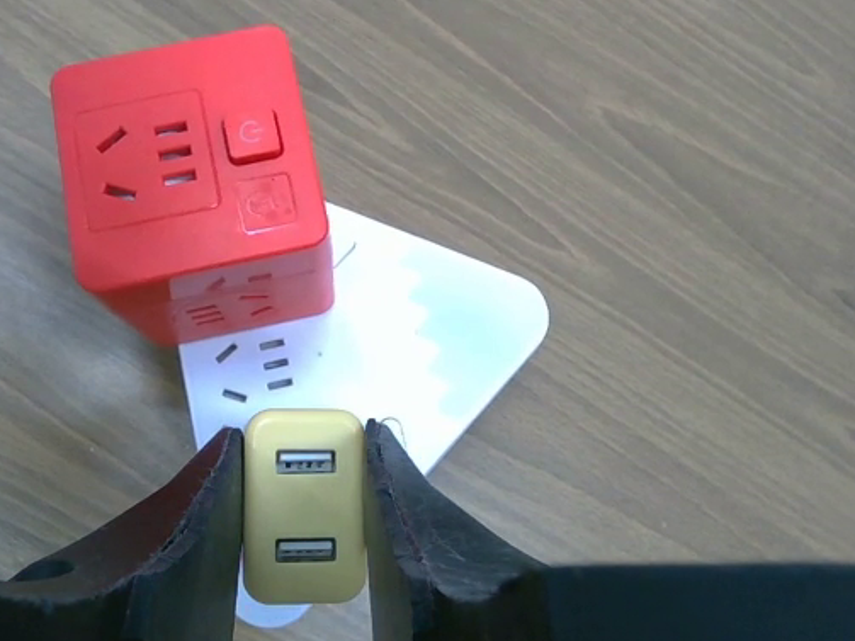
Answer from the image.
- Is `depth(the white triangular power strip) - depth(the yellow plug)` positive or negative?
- positive
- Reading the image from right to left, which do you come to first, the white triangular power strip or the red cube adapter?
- the white triangular power strip
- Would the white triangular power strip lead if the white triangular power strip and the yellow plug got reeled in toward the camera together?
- no
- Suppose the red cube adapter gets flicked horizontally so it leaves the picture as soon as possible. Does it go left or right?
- left
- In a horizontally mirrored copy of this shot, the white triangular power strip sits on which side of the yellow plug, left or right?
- left
